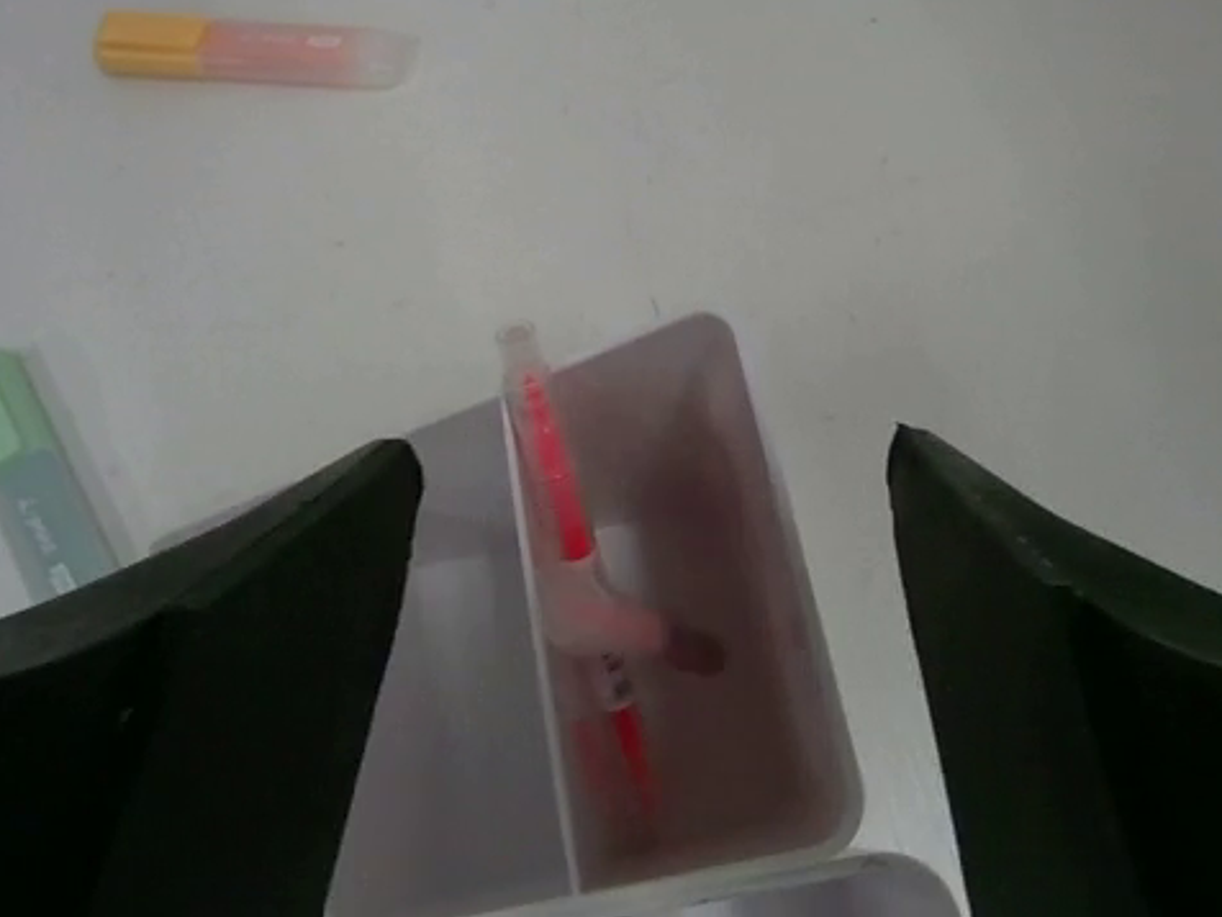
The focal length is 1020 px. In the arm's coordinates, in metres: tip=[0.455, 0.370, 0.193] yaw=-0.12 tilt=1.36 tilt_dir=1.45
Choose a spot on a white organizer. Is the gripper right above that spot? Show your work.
White organizer: at (468, 828)
Where the gripper would land: (669, 653)
Gap right in the image: about -0.054 m
Gap up in the image: about -0.044 m
Image right, in the arm's axes = (cos(yaw), sin(yaw)) = (cos(-0.12), sin(-0.12)) = (0.993, -0.120)
Image up, in the arm's axes = (-sin(yaw), cos(yaw)) = (0.120, 0.993)
Move = gap right * image right + gap up * image up = -0.054 * (0.993, -0.120) + (-0.044) * (0.120, 0.993) = (-0.059, -0.037) m
Target = tip + move = (0.455, 0.370) + (-0.059, -0.037) = (0.396, 0.333) m
Length of the move = sqrt((-0.059)^2 + (-0.037)^2) = 0.070 m
Lined up (within 0.02 m)? 0.070 >= 0.02, so no
